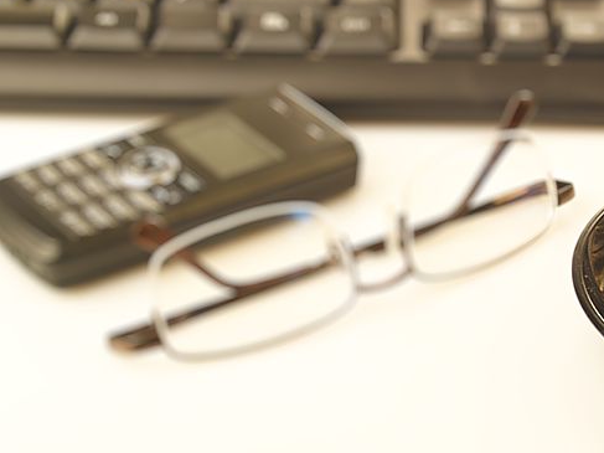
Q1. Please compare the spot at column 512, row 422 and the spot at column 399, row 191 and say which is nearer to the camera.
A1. spot at column 512, row 422

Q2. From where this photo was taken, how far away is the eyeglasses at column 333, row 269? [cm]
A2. 53.3

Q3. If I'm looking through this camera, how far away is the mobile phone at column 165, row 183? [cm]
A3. 54.2

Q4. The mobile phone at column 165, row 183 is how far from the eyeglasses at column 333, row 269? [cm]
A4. 5.5

